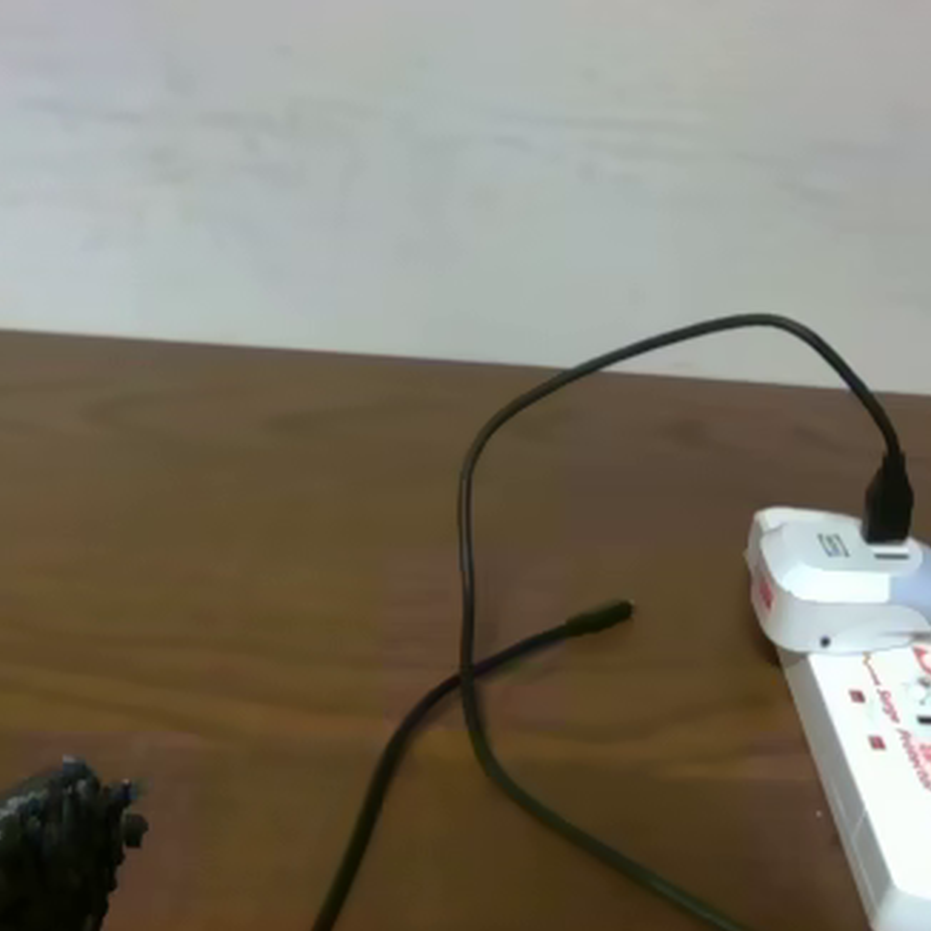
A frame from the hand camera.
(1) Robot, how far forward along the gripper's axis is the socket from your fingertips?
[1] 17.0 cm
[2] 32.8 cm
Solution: 1
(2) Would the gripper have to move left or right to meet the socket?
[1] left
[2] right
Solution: 2
